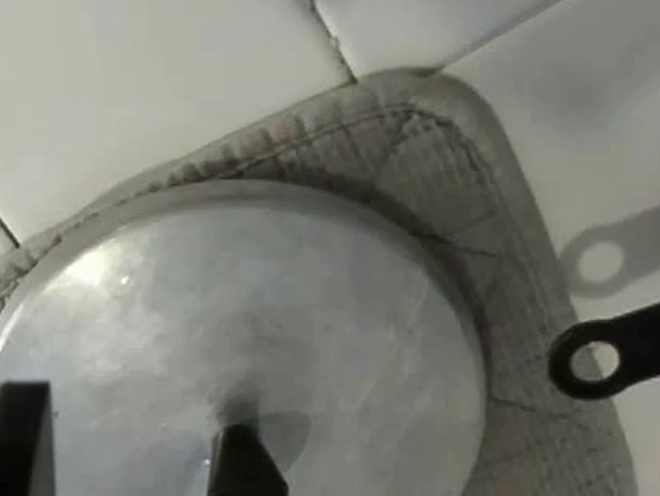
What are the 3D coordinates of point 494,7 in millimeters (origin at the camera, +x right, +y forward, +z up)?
(45, 341, 67)

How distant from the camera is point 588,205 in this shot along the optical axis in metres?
0.37

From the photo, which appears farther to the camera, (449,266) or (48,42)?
(449,266)

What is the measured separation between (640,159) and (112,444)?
0.584ft

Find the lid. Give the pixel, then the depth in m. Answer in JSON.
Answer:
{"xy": [226, 320], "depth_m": 0.325}

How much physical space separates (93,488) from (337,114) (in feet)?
0.43

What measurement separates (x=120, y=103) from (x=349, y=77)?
66 mm

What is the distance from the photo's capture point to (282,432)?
0.34 metres

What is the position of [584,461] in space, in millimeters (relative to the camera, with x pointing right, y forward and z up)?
(82, 399, -70)

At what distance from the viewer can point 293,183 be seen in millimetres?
343

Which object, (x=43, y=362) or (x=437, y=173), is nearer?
(x=43, y=362)

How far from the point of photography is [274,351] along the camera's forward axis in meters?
0.33

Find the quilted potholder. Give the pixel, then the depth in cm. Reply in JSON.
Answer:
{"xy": [548, 479], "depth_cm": 39.9}

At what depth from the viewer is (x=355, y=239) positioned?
13.05 inches

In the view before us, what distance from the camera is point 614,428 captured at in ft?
1.31

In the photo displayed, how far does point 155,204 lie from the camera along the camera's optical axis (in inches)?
12.93

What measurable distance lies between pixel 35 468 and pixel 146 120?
0.711 feet

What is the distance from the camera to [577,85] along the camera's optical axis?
13.99 inches

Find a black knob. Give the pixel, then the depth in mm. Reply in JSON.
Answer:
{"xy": [248, 482], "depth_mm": 310}
